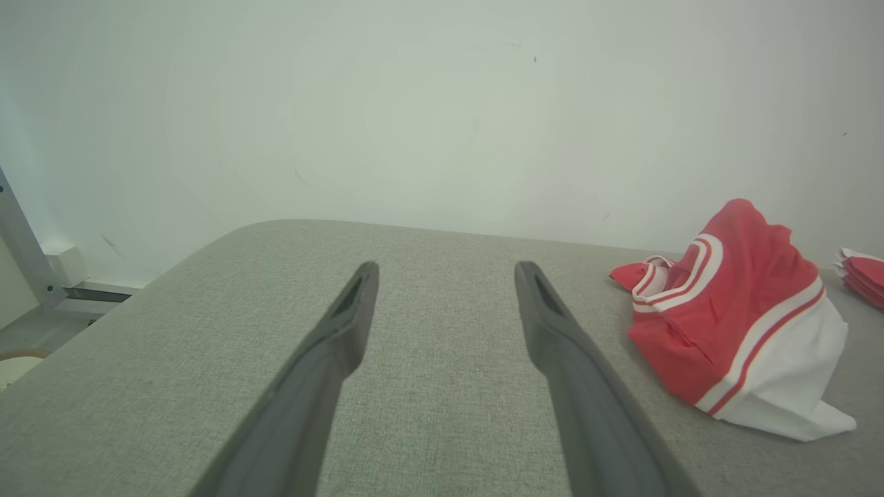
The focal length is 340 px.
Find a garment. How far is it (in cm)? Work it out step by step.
Location: (737, 332)
Endpoints: (689, 245), (804, 440)
Size in pixels = sqrt((804 - 689)^2 + (440 - 245)^2) = 226 px
Physical size ≈ 15.9 cm
Depth = focal length * physical size / size in pixels = 340 * 15.9 / 226 = 23.9 cm
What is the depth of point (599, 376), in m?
0.070
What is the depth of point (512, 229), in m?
0.653
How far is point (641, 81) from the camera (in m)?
0.532
